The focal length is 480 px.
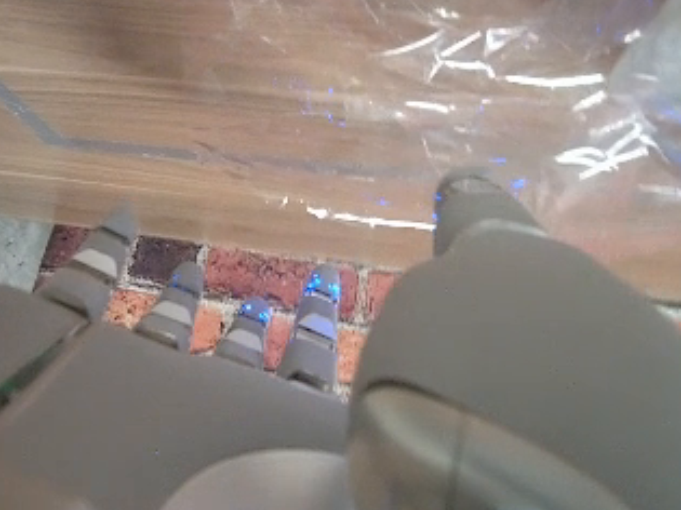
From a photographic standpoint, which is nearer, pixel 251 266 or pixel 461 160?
pixel 461 160

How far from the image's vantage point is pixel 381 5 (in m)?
0.19

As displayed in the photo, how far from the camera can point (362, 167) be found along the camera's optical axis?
1.074ft

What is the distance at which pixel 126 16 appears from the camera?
0.20 metres

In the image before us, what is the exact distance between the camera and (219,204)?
435mm

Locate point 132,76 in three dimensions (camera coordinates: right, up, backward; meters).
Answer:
(-0.113, 0.090, -0.245)

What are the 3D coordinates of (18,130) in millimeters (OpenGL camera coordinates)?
(-237, 85, -321)

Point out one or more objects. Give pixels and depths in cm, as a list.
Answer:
- loose cellophane [437, 11]: 18.9 cm

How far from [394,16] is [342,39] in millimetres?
25

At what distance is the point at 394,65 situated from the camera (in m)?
0.22

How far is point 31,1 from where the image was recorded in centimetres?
19.4

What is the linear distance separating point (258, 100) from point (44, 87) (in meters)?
0.13

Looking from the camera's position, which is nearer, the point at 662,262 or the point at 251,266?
the point at 662,262

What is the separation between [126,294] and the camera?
565 millimetres

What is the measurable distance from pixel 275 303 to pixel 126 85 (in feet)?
1.15

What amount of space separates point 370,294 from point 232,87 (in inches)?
14.26

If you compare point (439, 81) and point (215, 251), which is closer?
point (439, 81)

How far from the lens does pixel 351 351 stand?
1.849 ft
